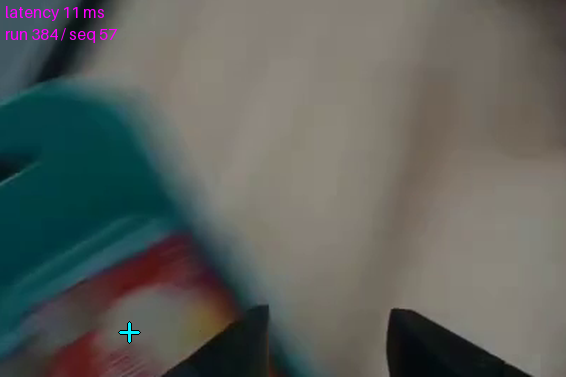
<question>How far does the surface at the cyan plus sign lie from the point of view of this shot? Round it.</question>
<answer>27 centimetres</answer>
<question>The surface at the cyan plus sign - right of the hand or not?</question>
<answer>no</answer>
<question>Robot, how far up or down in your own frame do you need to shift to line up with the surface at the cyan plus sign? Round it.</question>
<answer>8 centimetres down</answer>
